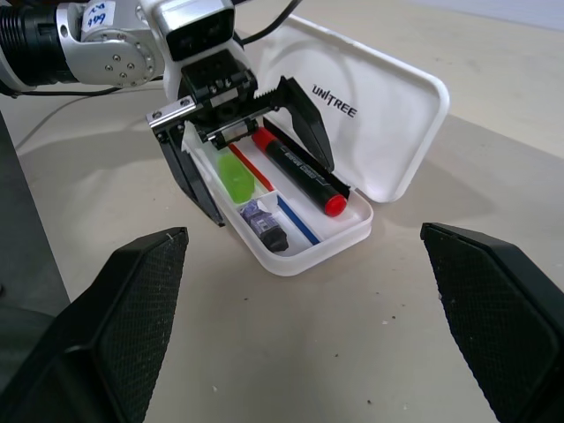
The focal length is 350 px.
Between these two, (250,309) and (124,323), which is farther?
(250,309)

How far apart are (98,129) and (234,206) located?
20.3cm

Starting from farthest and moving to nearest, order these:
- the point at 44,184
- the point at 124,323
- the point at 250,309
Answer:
the point at 44,184
the point at 250,309
the point at 124,323

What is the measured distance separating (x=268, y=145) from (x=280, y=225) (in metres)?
0.098

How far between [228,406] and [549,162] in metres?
0.327

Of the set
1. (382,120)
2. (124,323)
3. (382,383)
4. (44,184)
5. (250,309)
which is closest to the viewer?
(124,323)

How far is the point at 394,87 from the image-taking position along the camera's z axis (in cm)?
23.5

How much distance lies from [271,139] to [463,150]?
0.180 meters

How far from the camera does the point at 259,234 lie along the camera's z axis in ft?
0.754

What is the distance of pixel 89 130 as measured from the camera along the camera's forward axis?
0.362m

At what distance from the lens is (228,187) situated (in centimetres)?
27.1

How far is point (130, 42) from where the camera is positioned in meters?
0.257

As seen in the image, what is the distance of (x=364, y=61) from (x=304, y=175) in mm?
93

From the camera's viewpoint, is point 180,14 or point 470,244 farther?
point 180,14

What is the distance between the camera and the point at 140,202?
277 millimetres

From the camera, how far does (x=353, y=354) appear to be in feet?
0.610

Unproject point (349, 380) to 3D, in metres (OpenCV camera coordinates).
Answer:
(0.034, 0.086, 0.176)

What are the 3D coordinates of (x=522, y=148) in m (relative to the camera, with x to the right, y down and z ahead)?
(0.224, -0.058, 0.323)

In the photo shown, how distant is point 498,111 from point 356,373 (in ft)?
1.110

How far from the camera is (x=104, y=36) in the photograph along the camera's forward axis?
251 millimetres

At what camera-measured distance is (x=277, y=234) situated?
9.00 inches

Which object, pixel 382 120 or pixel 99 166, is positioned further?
pixel 99 166

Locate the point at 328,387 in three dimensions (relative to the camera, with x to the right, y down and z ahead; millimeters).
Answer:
(23, 88, 174)
